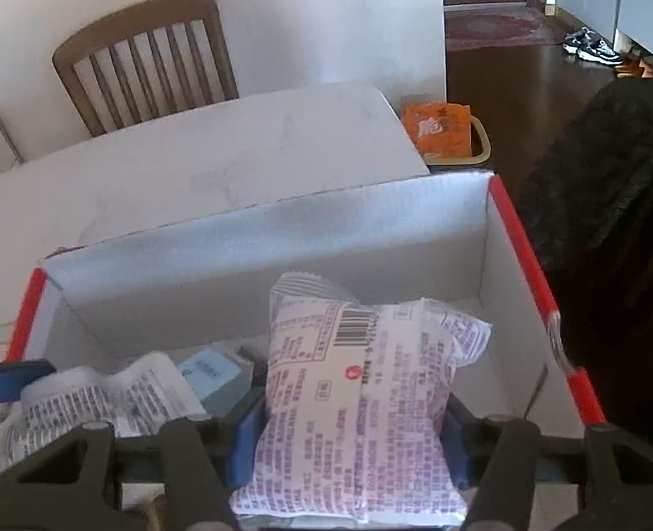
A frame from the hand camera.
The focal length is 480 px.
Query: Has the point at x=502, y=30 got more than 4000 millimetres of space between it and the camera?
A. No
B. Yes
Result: A
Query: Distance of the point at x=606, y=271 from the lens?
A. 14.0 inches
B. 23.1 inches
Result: B
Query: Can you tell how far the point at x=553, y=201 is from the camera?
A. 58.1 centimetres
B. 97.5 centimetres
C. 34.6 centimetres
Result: A
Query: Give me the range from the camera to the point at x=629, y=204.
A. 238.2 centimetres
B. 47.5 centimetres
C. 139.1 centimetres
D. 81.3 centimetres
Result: B
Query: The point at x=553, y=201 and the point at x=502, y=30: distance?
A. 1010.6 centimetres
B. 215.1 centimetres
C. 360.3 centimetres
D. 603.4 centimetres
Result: B
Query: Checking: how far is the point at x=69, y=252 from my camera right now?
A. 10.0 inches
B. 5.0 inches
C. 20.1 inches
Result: A
